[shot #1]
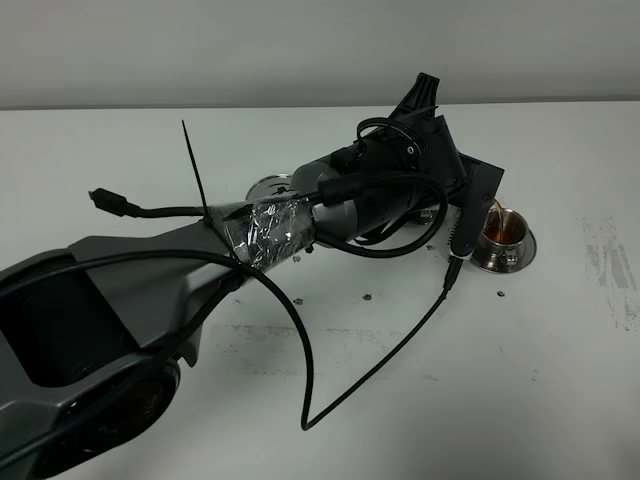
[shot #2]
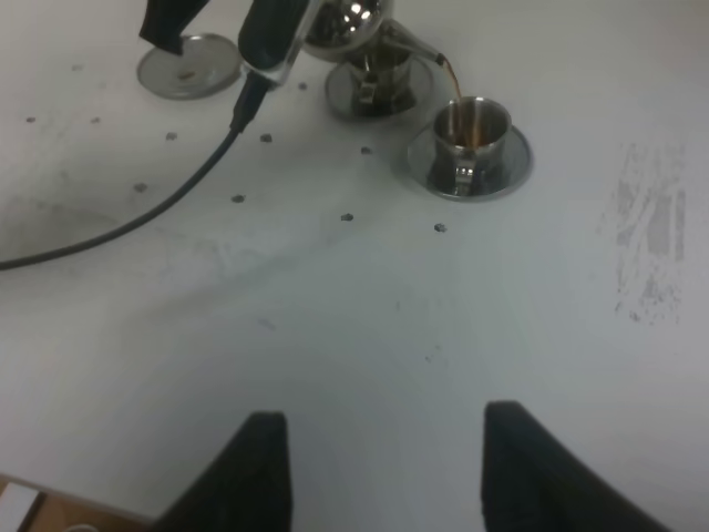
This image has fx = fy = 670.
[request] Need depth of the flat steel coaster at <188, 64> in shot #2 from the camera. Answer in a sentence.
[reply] It's roughly 0.631 m from the lens.
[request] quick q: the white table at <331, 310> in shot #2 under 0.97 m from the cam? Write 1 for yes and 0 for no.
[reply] 1
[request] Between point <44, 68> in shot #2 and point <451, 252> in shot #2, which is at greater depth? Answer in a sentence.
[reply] Point <44, 68> in shot #2, it's more distant.
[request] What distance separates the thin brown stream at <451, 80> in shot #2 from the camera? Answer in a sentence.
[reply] It's 0.589 m away.
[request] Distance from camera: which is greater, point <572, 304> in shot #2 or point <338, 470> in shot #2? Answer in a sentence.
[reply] Point <572, 304> in shot #2 is the more distant one.
